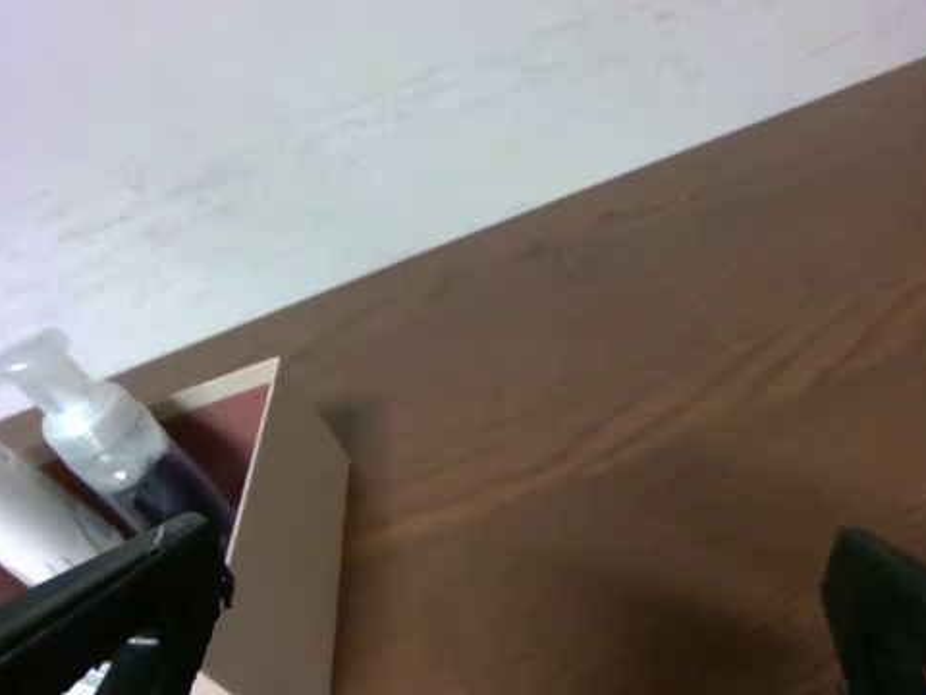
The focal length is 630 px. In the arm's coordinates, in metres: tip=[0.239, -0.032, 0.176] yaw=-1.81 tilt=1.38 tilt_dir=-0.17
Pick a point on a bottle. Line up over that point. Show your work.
Bottle: pixel (8, 508)
Spot straight below the gripper: below the image
Gap right in the image ≈ -0.301 m
Gap up in the image ≈ 0.148 m
Image right, in the arm's axes = (cos(yaw), sin(yaw)) = (cos(-1.81), sin(-1.81)) = (-0.237, -0.972)
Image up, in the arm's axes = (-sin(yaw), cos(yaw)) = (0.972, -0.237)
Move = gap right × image right + gap up × image up = -0.301 × (-0.237, -0.972) + 0.148 × (0.972, -0.237) = (0.215, 0.257) m
Target = tip + move = (0.239, -0.032) + (0.215, 0.257) = (0.454, 0.225) m
Length of the move = √(0.215² + 0.257²) = 0.335 m
Lined up before the move (within 0.02 m)? 0.335 ≥ 0.02, so no
